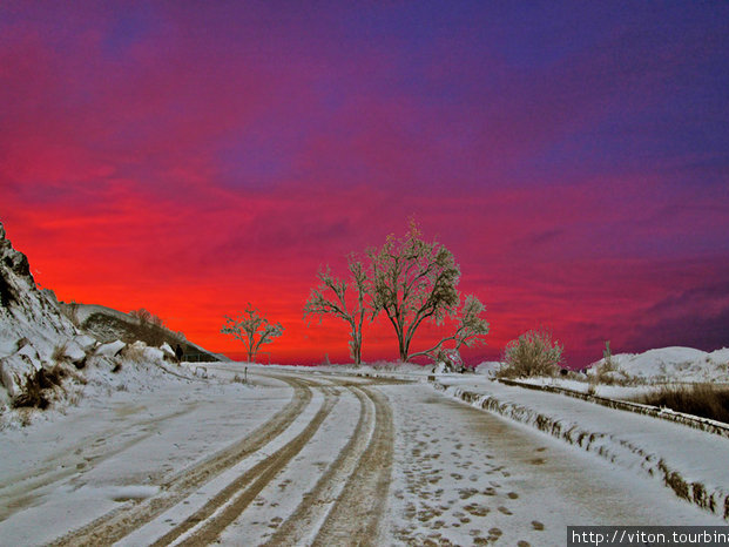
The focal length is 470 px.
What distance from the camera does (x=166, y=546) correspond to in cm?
304

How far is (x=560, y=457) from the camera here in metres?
5.62

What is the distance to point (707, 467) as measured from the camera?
13.6 ft

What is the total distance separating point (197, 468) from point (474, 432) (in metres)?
4.19

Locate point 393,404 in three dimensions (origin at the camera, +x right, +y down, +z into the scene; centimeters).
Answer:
(68, 306, 1105)

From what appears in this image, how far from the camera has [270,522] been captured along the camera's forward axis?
344 centimetres

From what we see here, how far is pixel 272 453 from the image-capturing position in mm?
5675

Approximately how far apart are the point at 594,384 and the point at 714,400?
12.2ft

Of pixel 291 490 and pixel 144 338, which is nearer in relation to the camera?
pixel 291 490

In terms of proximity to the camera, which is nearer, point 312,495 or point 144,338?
point 312,495

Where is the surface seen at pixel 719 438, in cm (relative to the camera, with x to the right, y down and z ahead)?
(369, 172, 500)

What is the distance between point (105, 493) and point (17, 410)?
12.9 ft

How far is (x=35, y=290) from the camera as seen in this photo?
36.7 ft

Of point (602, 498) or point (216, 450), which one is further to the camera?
point (216, 450)

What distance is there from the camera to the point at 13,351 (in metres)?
8.22

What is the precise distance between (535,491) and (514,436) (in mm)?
2784

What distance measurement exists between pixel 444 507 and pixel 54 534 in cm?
289

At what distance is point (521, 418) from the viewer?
26.8 ft

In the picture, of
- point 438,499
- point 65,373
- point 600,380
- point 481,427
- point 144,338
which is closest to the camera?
point 438,499

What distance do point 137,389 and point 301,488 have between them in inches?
352

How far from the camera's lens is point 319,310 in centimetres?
4120

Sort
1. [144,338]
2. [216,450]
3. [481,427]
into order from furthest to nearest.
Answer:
[144,338] → [481,427] → [216,450]

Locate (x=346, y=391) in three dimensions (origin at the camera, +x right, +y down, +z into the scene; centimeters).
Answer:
(-52, 350, 1396)
